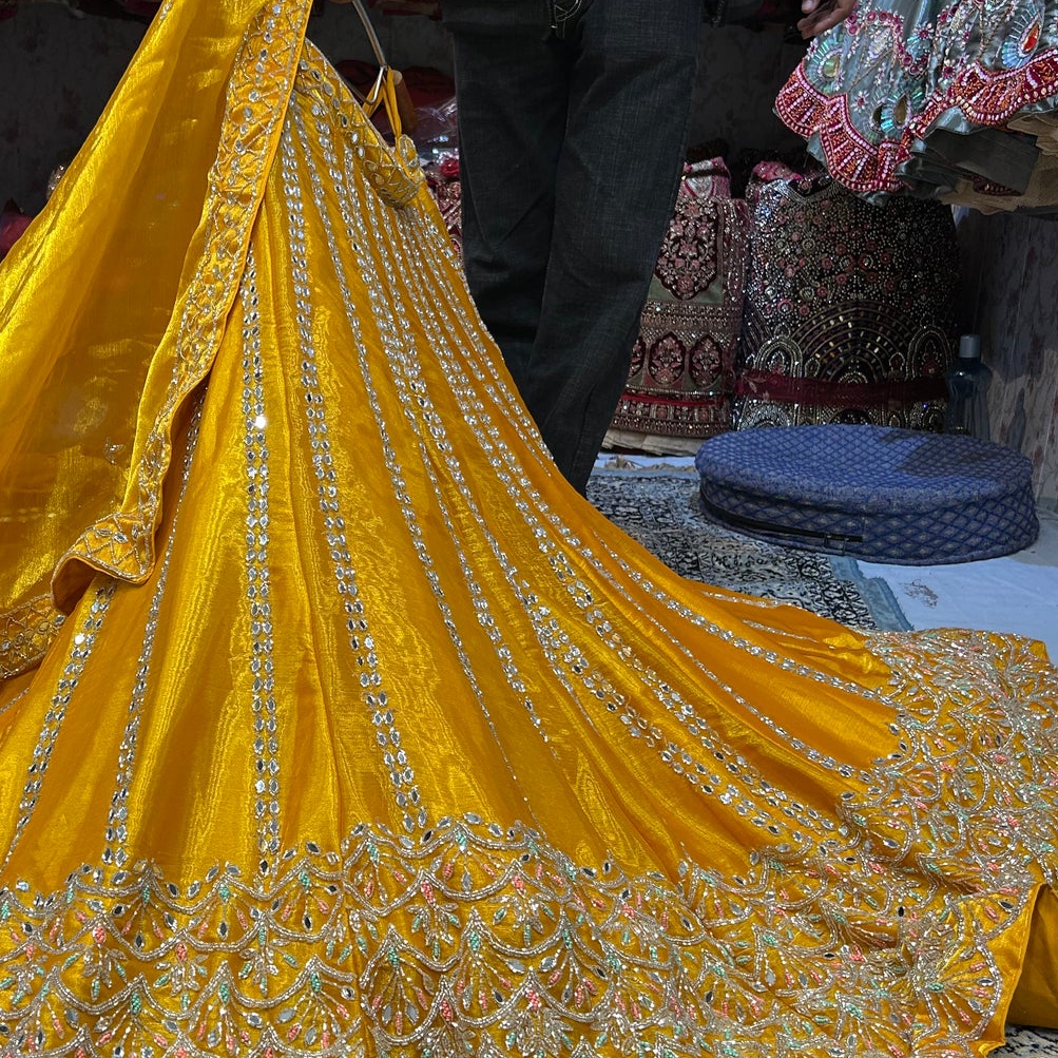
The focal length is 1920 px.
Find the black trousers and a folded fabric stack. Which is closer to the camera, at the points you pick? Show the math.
Black trousers: pixel (580, 172), depth ≈ 249.9 cm
Folded fabric stack: pixel (844, 304), depth ≈ 377.1 cm
Depths: 249.9 < 377.1
Closer to the camera: black trousers
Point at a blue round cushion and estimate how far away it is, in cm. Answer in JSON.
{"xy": [870, 492], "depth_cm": 314.5}
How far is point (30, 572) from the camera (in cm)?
209.1
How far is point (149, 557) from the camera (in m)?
1.869
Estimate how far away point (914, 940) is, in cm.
187.4
